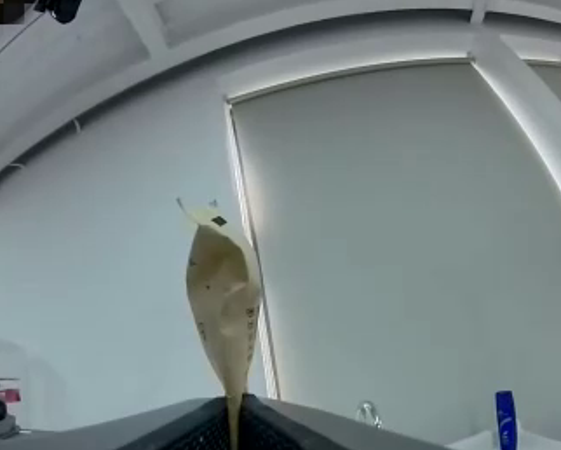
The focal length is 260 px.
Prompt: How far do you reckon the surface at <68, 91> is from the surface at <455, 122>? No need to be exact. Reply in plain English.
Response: The Euclidean distance from the surface at <68, 91> to the surface at <455, 122> measures 2.1 m.

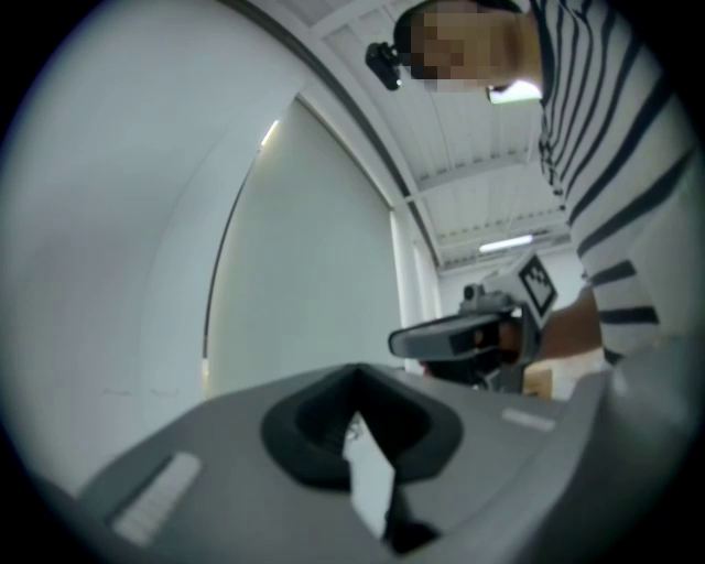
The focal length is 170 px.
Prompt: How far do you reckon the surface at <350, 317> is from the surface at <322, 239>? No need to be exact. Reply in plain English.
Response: The Euclidean distance from the surface at <350, 317> to the surface at <322, 239> measures 0.4 m.

